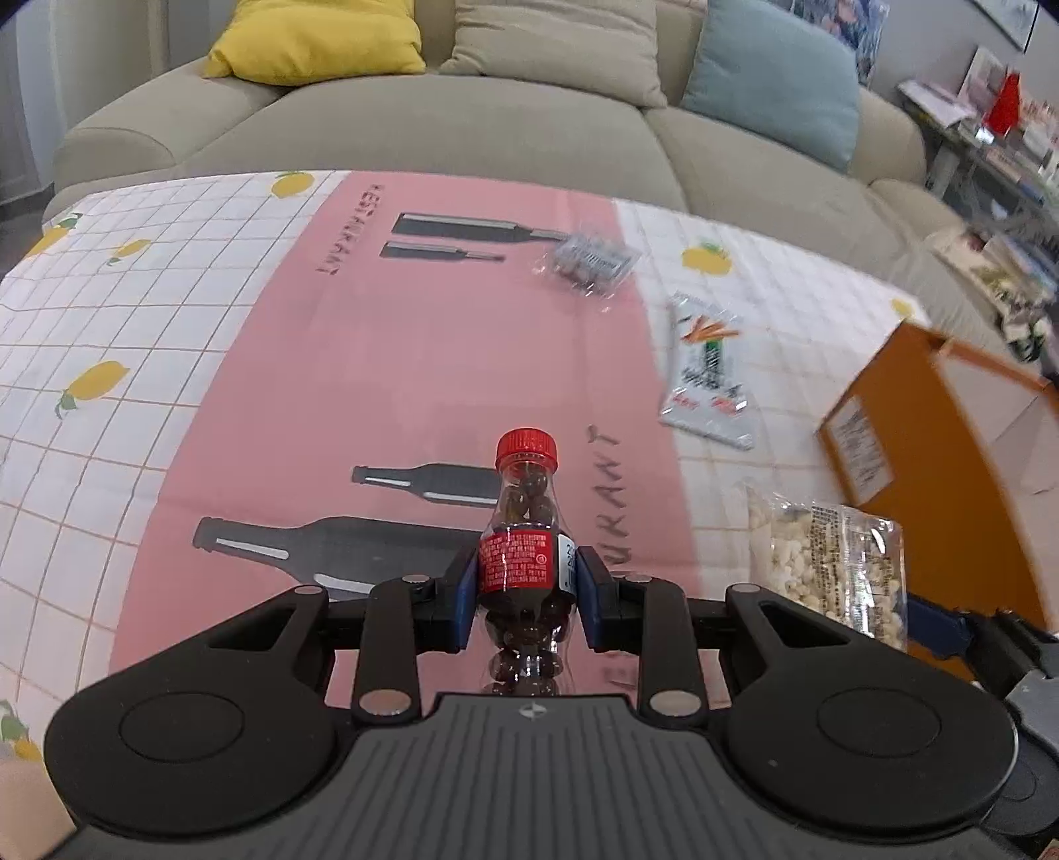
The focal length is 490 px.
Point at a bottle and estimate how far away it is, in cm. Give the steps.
Location: (527, 550)
Edges: (478, 561), (574, 561)
Size in pixels = 574 - 478 = 96 px
Actual size ≈ 2.6 cm
Depth = focal length · actual size / size in pixels = 490 · 2.6 / 96 = 13.3 cm
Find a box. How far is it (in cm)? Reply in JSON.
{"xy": [943, 437], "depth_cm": 20.2}
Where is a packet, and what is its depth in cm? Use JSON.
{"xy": [703, 401], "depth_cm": 30.7}
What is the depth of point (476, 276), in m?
0.357
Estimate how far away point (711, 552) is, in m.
0.248
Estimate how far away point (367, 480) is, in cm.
24.1
